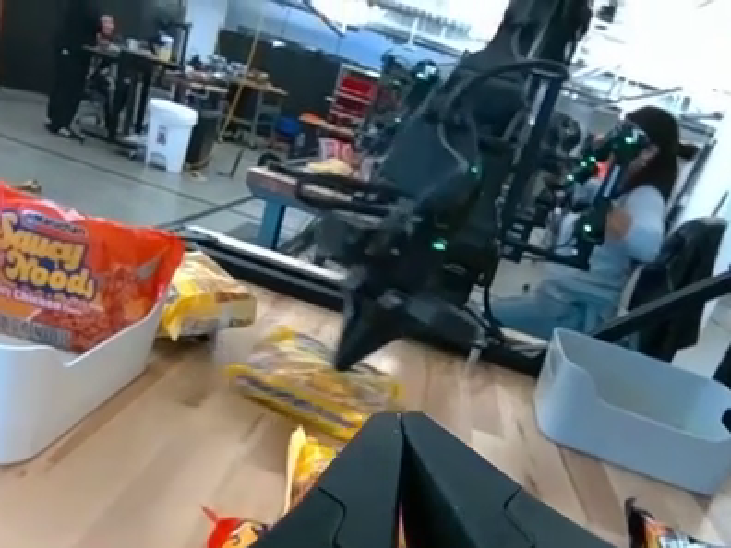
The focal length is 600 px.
Should the gripper move to the right or to the left in order to pull away from the yellow packet at 209,307? Answer: Right.
Which horizontal direction in the frame should the gripper slide to line up with the red-orange packet at 82,268? Answer: Left.
i'm wondering: would 70cm forward take the fingertips past the red-orange packet at 82,268? Answer: Yes.
